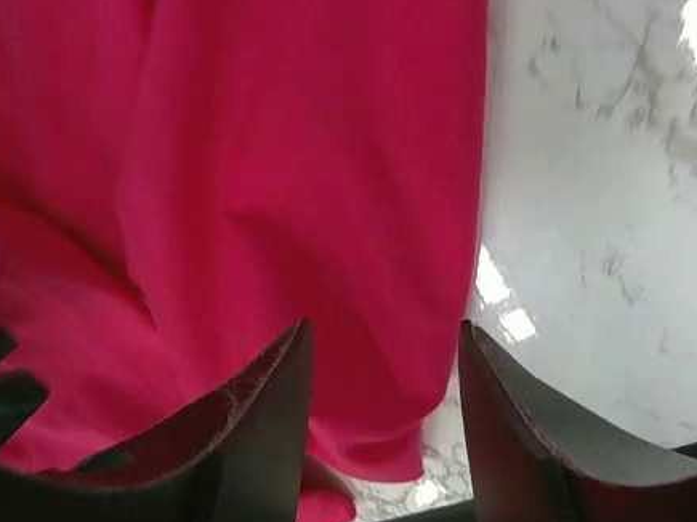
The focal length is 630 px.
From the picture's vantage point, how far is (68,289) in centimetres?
26.8

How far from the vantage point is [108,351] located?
281mm

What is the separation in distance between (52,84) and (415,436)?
7.45 inches

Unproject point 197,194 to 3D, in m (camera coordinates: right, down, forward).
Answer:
(-0.054, -0.024, 0.230)

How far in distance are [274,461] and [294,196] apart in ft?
0.435

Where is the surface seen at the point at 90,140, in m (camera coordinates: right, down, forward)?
(-0.099, -0.047, 0.246)

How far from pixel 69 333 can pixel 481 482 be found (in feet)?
0.717

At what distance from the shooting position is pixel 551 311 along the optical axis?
0.202 m

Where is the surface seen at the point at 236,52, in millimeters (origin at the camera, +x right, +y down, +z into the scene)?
(-36, -68, 205)

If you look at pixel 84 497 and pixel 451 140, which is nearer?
pixel 84 497

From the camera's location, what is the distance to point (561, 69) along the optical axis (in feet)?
0.552

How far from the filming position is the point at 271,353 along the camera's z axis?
124mm

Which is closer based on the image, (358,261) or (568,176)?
(568,176)

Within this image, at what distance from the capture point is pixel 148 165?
0.224 meters

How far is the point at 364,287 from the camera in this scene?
22.6cm

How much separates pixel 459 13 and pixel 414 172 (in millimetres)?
49

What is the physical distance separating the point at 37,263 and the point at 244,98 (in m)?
0.121

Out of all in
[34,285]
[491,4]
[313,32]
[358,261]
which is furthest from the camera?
[34,285]

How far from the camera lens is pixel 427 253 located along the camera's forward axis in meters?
0.206

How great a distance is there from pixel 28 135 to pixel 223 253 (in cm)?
9.3

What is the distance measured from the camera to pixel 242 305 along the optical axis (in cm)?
24.5

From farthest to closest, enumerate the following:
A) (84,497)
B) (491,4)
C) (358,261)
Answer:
(358,261), (491,4), (84,497)
